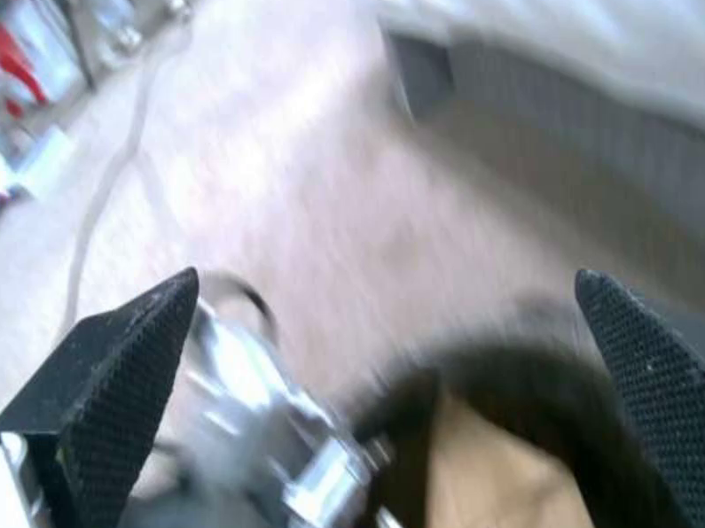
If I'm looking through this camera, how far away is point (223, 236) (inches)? It's roughly 37.6 in from the lens.
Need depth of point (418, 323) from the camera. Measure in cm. I'd say 69.9 cm.
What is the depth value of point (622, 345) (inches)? Approximately 4.1 in.
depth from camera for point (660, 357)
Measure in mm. The camera is 91 mm from point (660, 357).
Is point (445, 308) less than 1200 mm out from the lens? yep
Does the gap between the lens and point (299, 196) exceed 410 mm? yep
